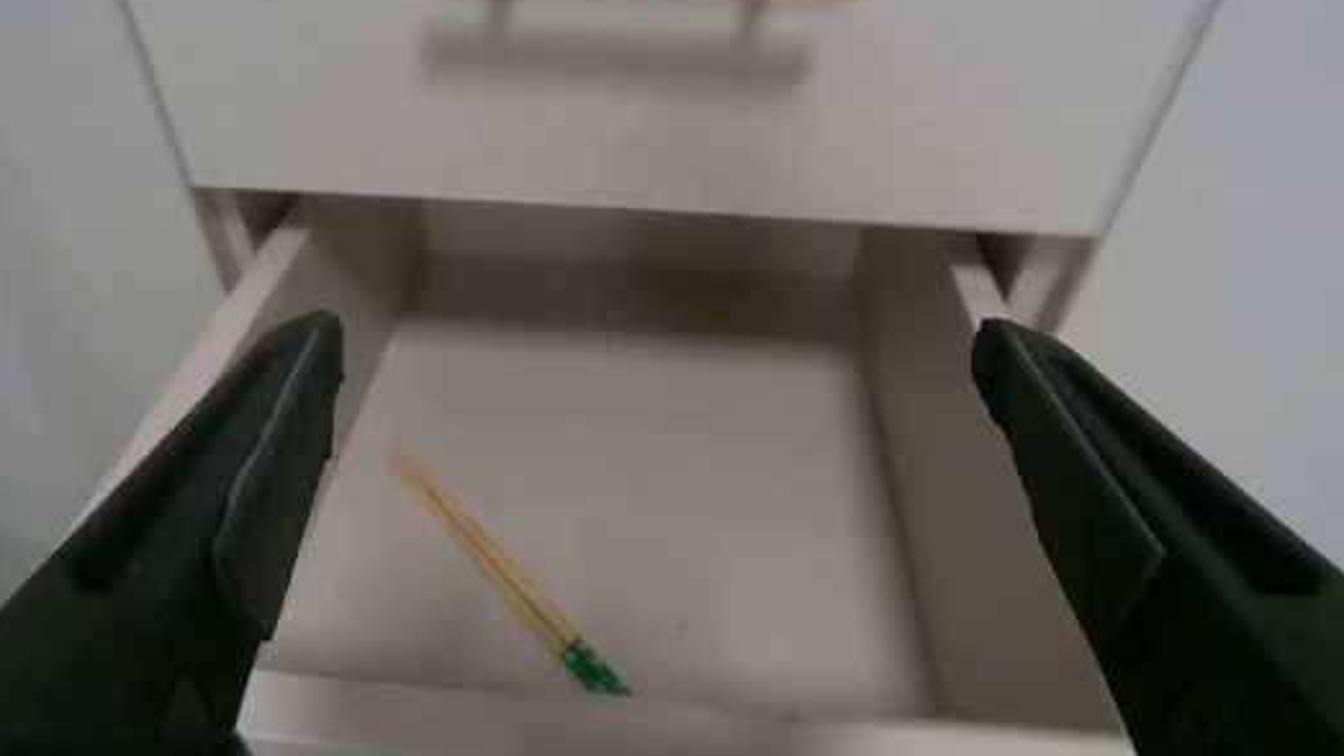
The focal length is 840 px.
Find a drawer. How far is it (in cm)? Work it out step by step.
Pixel: (934, 104)
Edges: (152, 66), (1175, 66)
Span in the image = 1175 - 152 = 1023 px
Real span: about 38.1 cm
Distance = focal length * real span / span in the image = 840 * 38.1 / 1023 = 31.3 cm
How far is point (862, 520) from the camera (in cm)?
42.3
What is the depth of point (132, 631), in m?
0.071
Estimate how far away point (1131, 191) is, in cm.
32.8
